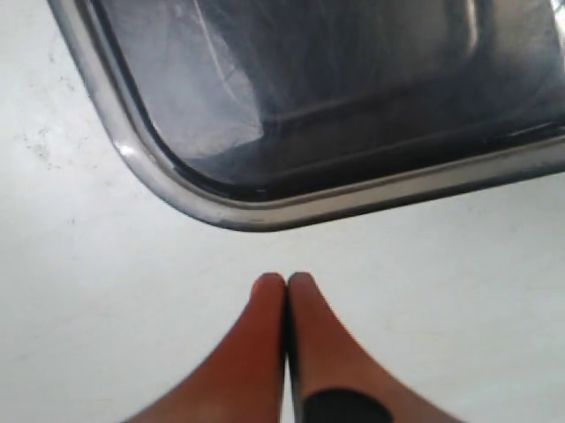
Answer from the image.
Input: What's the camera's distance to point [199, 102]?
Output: Looks like 0.187 metres.
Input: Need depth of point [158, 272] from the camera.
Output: 0.222 metres.
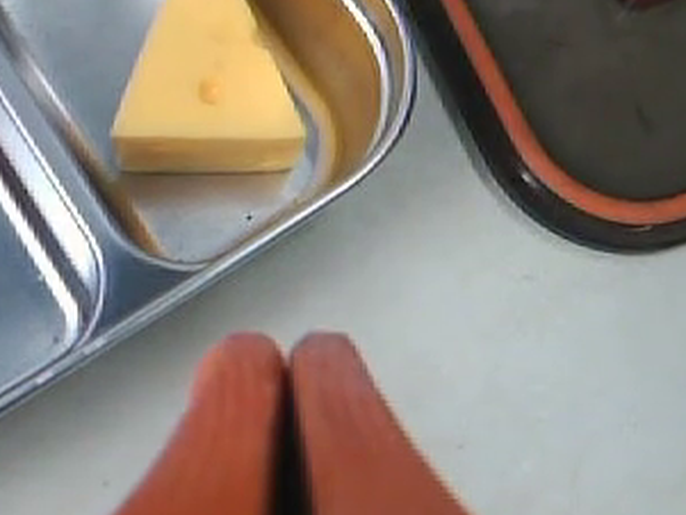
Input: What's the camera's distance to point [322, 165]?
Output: Looks like 0.318 metres.
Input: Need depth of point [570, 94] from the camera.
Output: 0.333 metres.
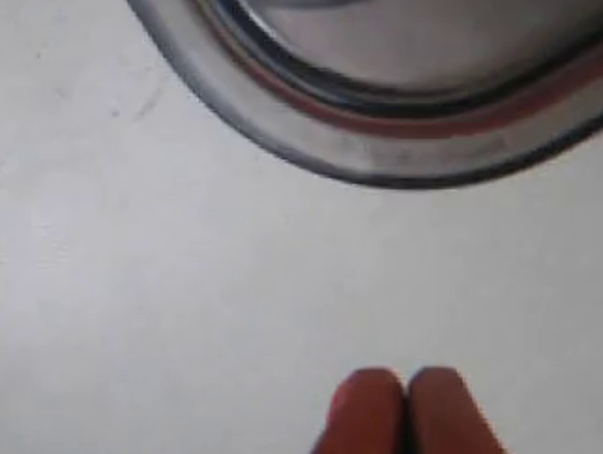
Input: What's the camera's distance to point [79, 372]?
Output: Looks like 0.235 metres.
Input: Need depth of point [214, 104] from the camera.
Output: 0.204 metres.
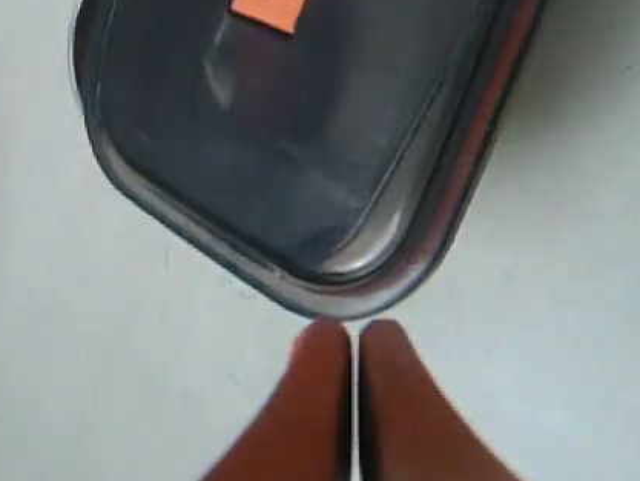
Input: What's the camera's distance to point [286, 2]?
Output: Looks like 0.214 metres.
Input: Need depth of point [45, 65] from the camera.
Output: 0.393 metres.
